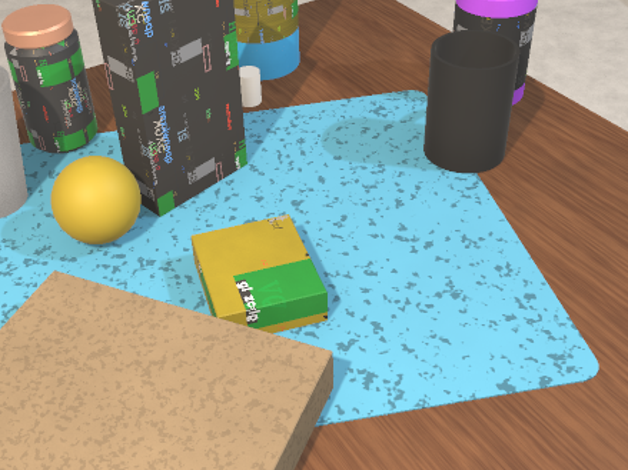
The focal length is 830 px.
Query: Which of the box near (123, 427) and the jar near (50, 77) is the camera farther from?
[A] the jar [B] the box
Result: A
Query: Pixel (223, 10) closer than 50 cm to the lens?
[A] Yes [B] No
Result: B
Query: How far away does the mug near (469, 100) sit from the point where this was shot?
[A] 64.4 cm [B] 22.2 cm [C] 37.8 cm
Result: A
